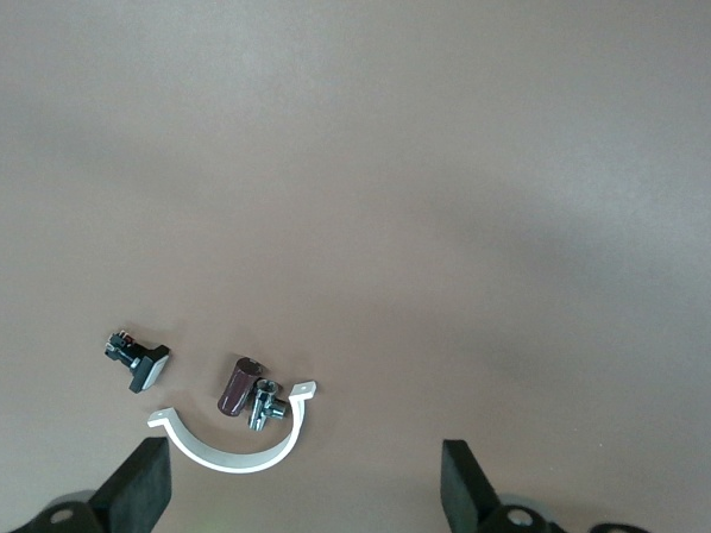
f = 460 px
Find the left/right offset of the curved clip near column 237, row 462 relative to the tips of the gripper. Report lengths in inches.
Answer: 4.2 inches left.
